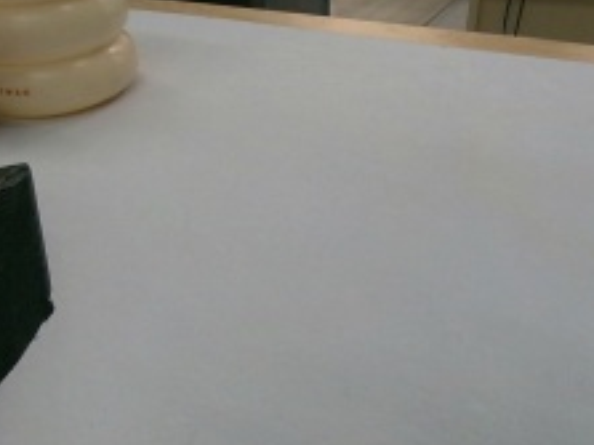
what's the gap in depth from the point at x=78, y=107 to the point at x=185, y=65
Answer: About 6.7 cm
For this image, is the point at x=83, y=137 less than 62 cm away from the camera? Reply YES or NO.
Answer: YES
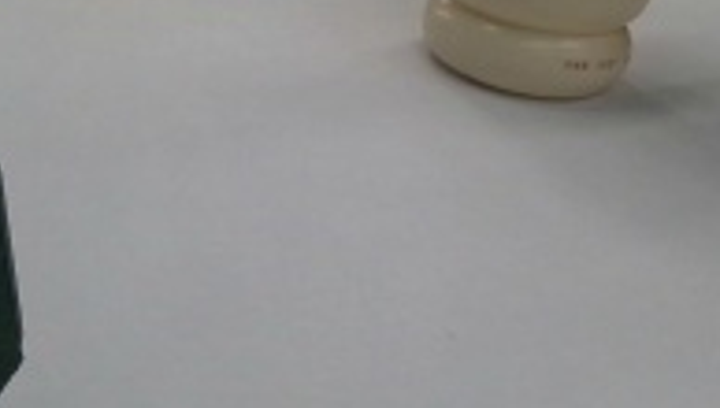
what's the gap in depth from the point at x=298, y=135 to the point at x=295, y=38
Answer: About 8.8 cm
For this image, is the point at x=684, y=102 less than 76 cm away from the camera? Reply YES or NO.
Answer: YES
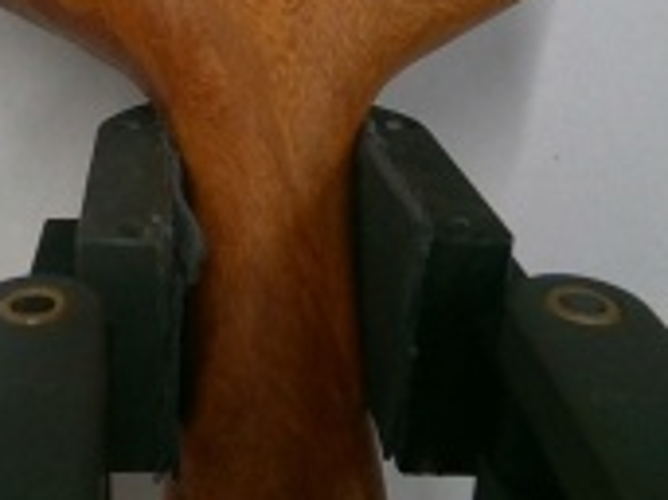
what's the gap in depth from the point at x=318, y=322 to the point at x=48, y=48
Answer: About 2.5 cm
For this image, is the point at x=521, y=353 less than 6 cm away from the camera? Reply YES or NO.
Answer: NO
